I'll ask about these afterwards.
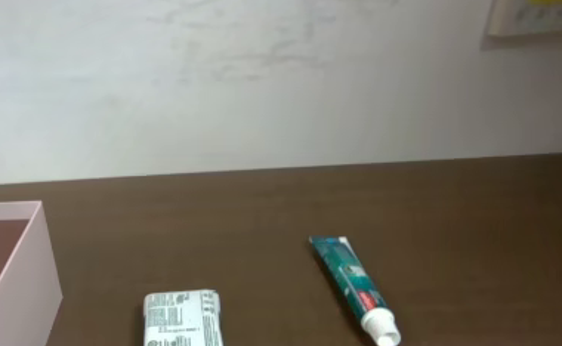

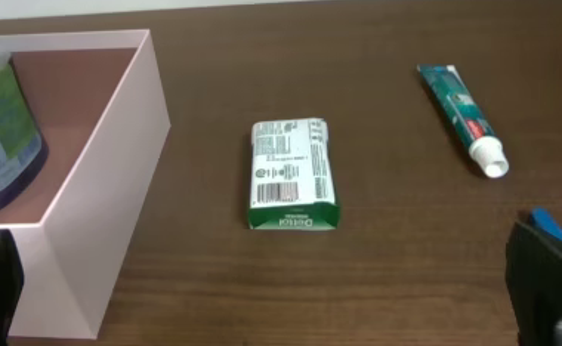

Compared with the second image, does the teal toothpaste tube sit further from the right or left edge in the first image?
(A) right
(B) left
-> A
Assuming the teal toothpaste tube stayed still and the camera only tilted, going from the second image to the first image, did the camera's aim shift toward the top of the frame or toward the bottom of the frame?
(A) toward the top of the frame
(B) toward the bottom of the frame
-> A
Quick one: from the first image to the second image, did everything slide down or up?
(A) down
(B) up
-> B
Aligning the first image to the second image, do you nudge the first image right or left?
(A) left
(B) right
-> B
